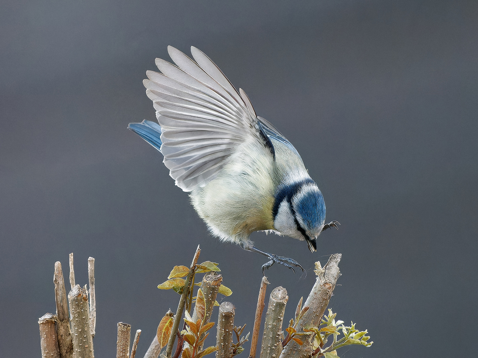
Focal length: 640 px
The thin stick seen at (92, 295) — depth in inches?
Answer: 9.7 in
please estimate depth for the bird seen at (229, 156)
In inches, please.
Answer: 10.9 in
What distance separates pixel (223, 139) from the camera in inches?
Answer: 10.6 in
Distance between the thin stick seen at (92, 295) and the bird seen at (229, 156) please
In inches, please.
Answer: 3.2 in
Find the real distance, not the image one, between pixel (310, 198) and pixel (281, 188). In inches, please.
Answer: 0.7 in
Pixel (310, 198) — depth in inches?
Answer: 9.9 in
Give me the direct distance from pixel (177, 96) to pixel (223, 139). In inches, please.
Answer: 1.2 in
